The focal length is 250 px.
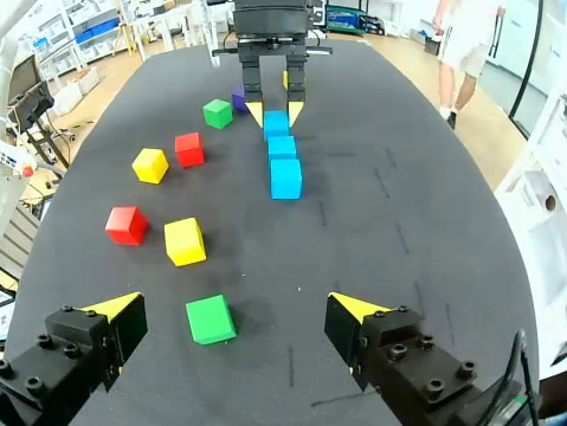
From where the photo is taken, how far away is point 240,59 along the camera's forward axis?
0.23 meters

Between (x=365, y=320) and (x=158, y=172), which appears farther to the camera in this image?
(x=158, y=172)

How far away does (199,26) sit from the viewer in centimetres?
232.6

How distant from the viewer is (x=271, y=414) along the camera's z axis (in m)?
0.15

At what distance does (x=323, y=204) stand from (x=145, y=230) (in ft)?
0.63

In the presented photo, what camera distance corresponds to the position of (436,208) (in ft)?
0.88

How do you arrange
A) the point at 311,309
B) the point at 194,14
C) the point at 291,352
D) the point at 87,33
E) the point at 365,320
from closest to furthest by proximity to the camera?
1. the point at 365,320
2. the point at 291,352
3. the point at 311,309
4. the point at 194,14
5. the point at 87,33

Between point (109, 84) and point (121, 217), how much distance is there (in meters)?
3.10

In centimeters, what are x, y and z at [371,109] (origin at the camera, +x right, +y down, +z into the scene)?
(15.4, -17.3, 38.3)

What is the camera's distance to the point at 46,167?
1.625 feet

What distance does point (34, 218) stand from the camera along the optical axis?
0.40m

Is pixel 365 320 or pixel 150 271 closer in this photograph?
pixel 365 320

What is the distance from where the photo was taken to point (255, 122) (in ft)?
1.14

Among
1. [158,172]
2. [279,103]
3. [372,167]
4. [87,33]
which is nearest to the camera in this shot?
[158,172]

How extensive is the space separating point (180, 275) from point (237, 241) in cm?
6.3

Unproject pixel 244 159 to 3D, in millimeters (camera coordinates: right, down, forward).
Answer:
(-48, -67, 303)

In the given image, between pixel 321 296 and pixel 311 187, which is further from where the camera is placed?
pixel 311 187

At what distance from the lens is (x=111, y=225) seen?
20.4 cm

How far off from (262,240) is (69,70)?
17.509ft

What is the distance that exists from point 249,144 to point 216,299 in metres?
0.21

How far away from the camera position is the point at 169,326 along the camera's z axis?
185 mm

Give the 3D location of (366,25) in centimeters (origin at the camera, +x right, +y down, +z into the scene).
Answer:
(156.1, -312.6, 320.2)

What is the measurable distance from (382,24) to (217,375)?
16.265 ft
